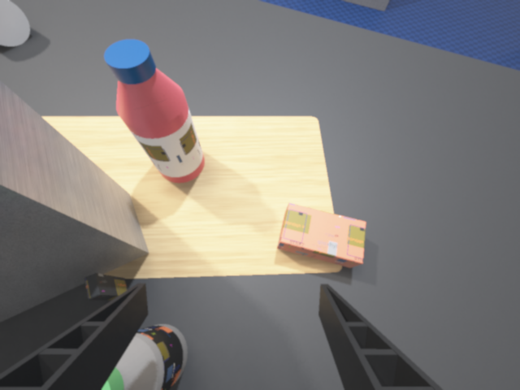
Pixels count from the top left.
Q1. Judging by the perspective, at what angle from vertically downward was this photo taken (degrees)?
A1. 24

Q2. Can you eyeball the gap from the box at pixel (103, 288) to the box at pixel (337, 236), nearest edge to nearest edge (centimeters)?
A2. 15

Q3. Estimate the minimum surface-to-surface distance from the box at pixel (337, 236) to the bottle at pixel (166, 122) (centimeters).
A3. 11

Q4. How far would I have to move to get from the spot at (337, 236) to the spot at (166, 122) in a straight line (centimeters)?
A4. 19

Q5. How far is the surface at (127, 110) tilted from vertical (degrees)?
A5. 29

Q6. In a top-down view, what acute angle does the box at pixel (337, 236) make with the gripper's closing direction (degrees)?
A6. 14

